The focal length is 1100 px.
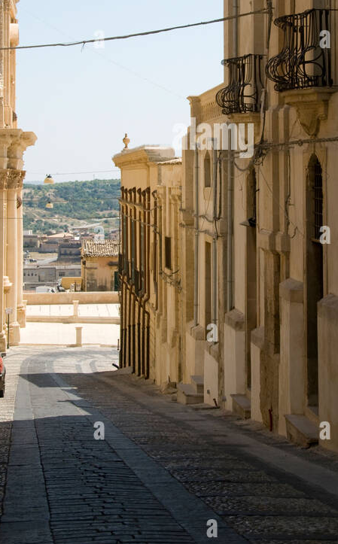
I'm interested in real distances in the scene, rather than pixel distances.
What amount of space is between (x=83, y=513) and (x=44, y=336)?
4479cm

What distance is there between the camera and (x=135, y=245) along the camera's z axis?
4132cm

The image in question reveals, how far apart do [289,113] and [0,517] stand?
31.8ft

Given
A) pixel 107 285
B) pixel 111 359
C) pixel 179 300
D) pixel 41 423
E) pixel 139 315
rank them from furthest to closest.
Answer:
pixel 107 285 > pixel 111 359 > pixel 139 315 > pixel 179 300 > pixel 41 423

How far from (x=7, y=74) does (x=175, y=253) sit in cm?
2271

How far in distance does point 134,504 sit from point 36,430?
7.11 m

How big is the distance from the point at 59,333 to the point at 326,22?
4117cm

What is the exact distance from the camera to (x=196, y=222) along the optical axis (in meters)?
26.7

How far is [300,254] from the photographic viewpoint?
622 inches

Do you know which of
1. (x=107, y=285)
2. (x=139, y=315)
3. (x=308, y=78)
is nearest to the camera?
(x=308, y=78)

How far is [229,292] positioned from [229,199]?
6.22 feet

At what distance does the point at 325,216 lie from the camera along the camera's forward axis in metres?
14.3

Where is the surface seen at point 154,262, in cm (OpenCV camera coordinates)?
(-46, -32, 3551)

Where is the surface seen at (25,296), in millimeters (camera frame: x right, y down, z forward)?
(-7821, 1325, 60380)

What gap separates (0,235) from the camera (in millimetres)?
46114

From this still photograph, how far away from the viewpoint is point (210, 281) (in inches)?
1005

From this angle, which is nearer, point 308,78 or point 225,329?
point 308,78

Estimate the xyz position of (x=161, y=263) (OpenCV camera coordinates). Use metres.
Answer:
(-0.23, -0.26, 33.71)

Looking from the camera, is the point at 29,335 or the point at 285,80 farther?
the point at 29,335

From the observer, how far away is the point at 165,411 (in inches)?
878

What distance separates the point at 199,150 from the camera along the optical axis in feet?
85.4

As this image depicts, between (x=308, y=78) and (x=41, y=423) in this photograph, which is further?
(x=41, y=423)

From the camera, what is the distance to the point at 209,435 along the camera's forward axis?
621 inches
